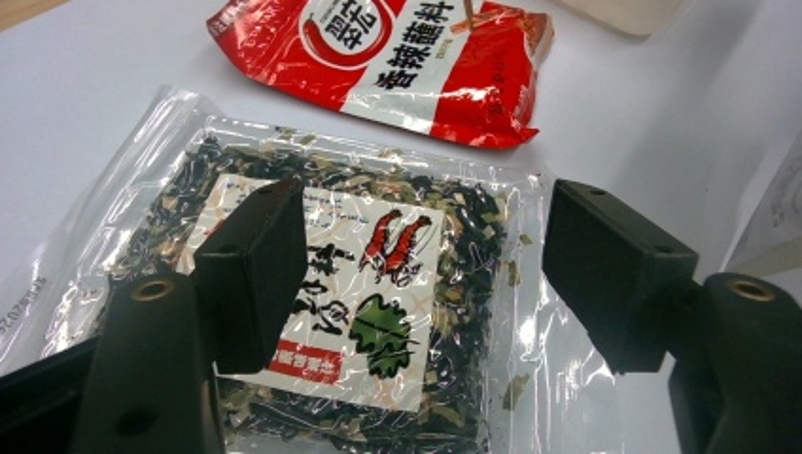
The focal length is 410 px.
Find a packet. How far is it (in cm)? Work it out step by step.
Pixel: (388, 61)
Endpoints: (211, 30), (534, 82)
Size in pixels = √((534 − 211)² + (82 − 30)²) = 327 px
Real size ≈ 20.4 cm
Distance = focal length × real size / size in pixels = 410 × 20.4 / 327 = 25.6 cm
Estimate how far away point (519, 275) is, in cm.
20.4
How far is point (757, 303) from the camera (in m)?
0.067
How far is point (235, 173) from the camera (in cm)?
21.8
